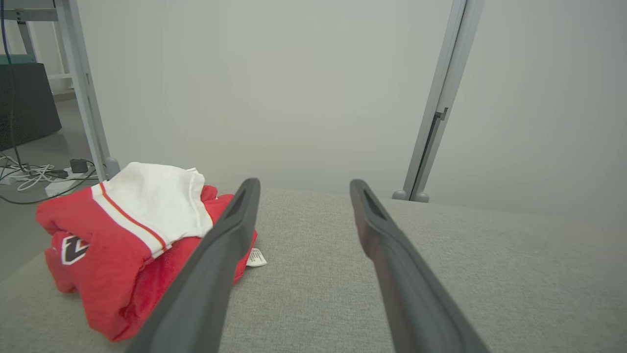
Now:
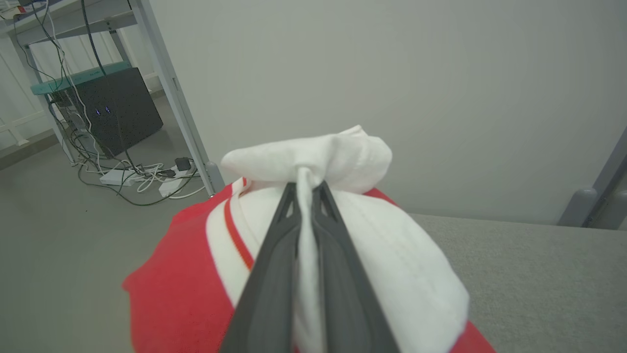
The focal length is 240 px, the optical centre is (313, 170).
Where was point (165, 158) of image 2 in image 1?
[58, 160]
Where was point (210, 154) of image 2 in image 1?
[112, 150]
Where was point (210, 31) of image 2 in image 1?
[129, 40]
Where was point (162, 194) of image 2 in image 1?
[49, 193]
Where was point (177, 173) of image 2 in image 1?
[70, 175]
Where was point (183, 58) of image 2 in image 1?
[100, 57]
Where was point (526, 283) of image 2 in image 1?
[308, 209]
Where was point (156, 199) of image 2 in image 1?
[39, 198]
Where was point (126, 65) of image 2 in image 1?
[30, 59]
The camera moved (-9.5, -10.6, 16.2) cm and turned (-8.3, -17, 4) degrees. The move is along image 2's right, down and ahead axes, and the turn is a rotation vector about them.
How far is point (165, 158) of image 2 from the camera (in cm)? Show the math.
Same point in image 1: (58, 160)
Lens distortion: too large to triangulate
Depth ≈ 139.9 cm
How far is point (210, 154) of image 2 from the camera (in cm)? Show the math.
Same point in image 1: (112, 150)
Lens distortion: too large to triangulate
Depth ≈ 77.3 cm
